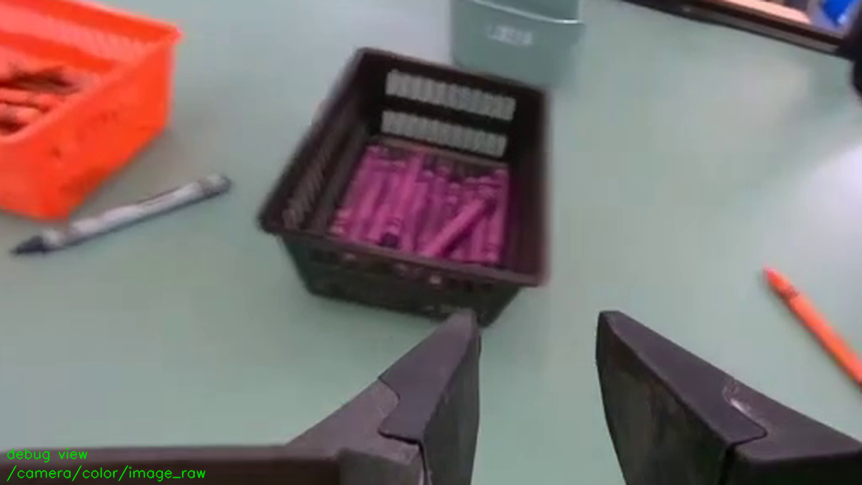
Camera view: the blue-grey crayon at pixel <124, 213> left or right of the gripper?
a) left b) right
a
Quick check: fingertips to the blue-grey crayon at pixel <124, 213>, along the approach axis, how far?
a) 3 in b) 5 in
b
